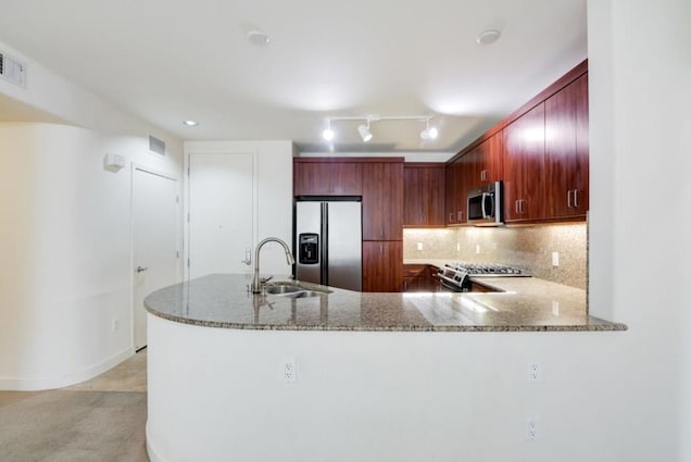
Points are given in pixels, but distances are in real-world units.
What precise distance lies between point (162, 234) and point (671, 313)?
4403mm

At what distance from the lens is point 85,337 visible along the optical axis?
280 cm

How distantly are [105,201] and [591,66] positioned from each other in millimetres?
3773

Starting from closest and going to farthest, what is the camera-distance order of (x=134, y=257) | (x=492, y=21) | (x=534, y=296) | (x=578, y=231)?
(x=492, y=21) → (x=534, y=296) → (x=578, y=231) → (x=134, y=257)

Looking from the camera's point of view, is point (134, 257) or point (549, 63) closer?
point (549, 63)

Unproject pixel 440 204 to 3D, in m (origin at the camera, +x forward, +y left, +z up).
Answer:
(4.65, -1.37, 0.38)

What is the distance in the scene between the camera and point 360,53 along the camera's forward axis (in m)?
2.14

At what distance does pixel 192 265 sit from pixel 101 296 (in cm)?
135

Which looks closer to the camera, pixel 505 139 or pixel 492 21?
pixel 492 21

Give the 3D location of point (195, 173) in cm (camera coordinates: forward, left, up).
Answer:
(428, 201, 77)

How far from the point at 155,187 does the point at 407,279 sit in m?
3.31

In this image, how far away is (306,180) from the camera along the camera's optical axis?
4.29m

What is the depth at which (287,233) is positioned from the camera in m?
4.21

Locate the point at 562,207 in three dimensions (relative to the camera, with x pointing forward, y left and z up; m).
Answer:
(2.12, -1.43, 0.16)

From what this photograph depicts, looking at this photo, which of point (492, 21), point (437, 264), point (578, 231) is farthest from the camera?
point (437, 264)

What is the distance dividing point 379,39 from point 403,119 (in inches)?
54.7

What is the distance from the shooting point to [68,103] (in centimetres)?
259

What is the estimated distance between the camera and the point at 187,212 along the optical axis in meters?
4.28

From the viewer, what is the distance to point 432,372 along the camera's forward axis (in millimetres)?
1497

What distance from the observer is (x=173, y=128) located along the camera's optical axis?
3768mm

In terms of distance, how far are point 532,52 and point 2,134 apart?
161 inches

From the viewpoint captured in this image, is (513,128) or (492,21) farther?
(513,128)

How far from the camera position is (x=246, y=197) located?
4.24 metres
